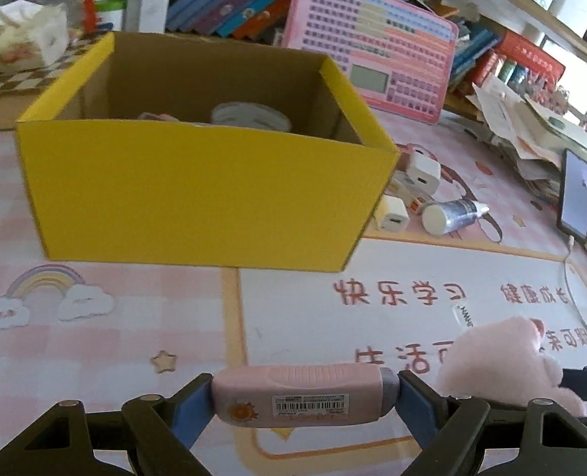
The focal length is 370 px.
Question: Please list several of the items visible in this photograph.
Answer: Open box, patterned mat, gripper, held item, papers, books

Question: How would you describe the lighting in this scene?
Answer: The scene is lit by soft, fairly even light, with a brighter area towards the upper right.

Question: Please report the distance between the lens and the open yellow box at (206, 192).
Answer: 0.231 meters

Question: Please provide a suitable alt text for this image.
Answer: A black gripper holds a pale pink item with a barcode above a cluttered desk with an open yellow box.

